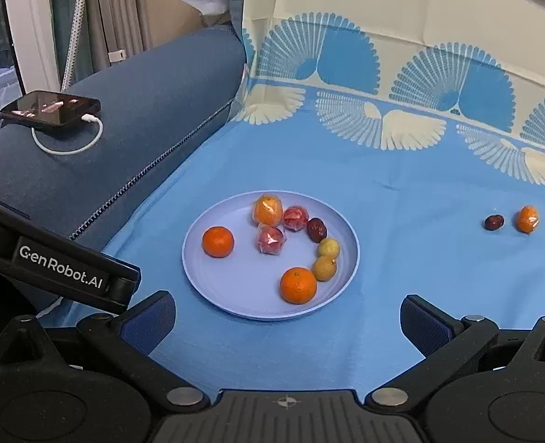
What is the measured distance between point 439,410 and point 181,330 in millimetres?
318

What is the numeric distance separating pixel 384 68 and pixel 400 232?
1.286ft

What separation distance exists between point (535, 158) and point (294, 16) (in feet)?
1.907

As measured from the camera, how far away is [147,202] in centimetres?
45.8

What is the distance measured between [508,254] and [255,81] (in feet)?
1.970

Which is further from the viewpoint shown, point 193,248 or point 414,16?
point 414,16

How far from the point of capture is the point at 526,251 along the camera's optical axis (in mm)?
383

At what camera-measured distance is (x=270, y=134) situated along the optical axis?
64.0cm

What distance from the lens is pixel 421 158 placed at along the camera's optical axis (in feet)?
1.837

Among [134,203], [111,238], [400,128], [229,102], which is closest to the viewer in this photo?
[111,238]

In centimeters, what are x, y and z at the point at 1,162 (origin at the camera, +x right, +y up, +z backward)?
(-31.1, 6.4, -30.4)

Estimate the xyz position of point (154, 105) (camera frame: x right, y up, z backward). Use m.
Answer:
(-0.179, 0.172, -0.481)

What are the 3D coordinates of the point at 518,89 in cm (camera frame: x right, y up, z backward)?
(50.3, 27.2, -54.7)

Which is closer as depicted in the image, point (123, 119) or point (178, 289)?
point (178, 289)

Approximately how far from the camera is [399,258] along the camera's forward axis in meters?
0.400

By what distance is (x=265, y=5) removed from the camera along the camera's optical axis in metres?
0.657

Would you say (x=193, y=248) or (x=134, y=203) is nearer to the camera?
(x=193, y=248)

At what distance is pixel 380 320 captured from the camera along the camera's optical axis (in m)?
0.335

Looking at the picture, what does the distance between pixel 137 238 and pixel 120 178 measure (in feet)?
0.281

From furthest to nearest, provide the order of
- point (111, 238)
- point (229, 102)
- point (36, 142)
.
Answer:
point (229, 102)
point (111, 238)
point (36, 142)

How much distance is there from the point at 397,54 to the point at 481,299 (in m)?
0.510

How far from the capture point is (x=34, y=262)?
9.8 cm

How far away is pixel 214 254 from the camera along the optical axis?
1.298 ft
